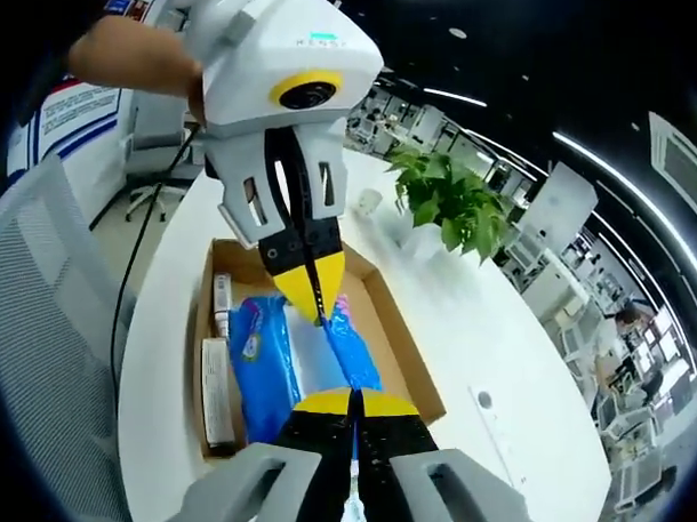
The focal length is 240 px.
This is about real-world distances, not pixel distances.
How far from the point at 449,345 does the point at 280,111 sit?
0.500 meters

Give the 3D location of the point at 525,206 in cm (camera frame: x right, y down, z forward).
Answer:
(400.4, -133.4, 435.2)

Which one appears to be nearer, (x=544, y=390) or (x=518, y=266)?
(x=544, y=390)

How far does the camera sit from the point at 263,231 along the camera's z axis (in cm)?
12.3

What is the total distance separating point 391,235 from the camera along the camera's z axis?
2.411ft

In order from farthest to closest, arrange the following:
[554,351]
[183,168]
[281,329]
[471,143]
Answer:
[471,143]
[183,168]
[554,351]
[281,329]

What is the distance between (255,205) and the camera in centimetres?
12.0

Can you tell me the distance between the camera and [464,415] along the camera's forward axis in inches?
12.74

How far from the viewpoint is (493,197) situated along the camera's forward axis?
51.9 cm

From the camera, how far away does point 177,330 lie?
0.271 metres

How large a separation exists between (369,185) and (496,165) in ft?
18.474

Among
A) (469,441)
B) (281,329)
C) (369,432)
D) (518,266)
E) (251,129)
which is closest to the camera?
(369,432)

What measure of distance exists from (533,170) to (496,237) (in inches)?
226.48

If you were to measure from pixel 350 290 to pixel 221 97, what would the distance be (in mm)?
392

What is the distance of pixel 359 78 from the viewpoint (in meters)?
0.072

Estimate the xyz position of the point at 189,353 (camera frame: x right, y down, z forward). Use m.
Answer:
(-0.216, 0.119, 0.255)

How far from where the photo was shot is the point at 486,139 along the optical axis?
15.619 feet

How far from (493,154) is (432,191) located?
6.002m

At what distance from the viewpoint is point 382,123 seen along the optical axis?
5361 mm

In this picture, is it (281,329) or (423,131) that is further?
(423,131)

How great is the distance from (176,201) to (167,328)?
1.954 meters

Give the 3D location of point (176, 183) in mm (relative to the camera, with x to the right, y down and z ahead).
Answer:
(-1668, -781, 1821)

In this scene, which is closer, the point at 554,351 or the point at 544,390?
the point at 544,390
